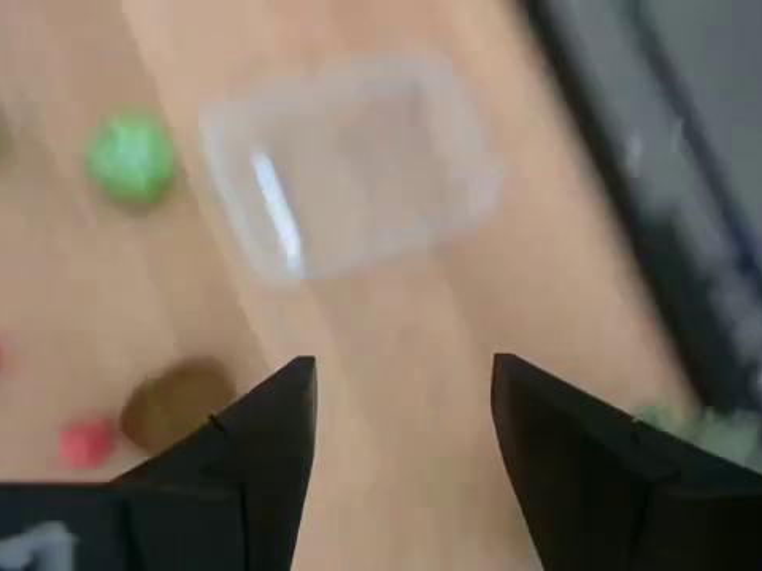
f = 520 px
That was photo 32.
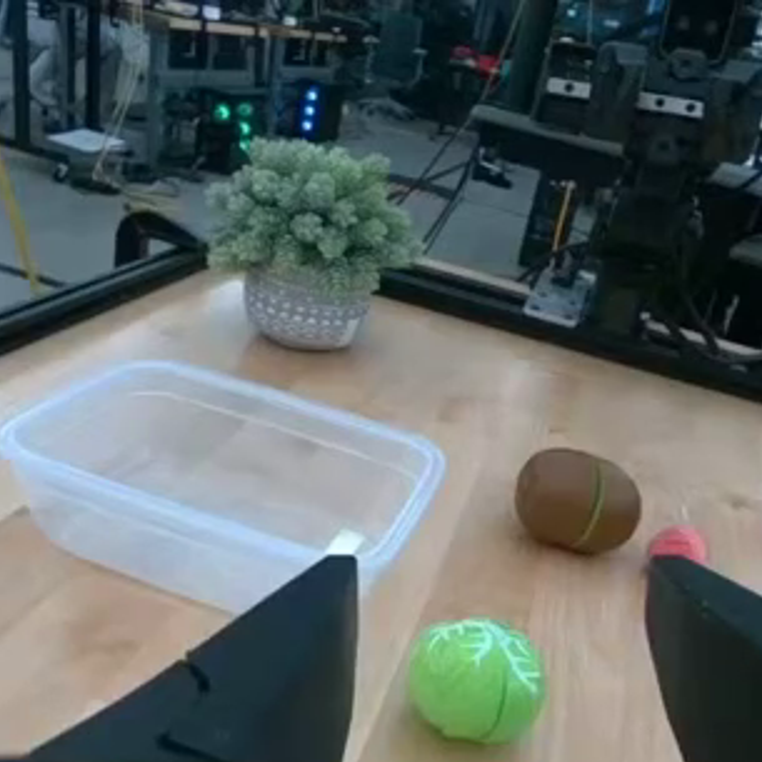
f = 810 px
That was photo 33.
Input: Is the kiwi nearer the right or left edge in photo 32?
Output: left
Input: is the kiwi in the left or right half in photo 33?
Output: right
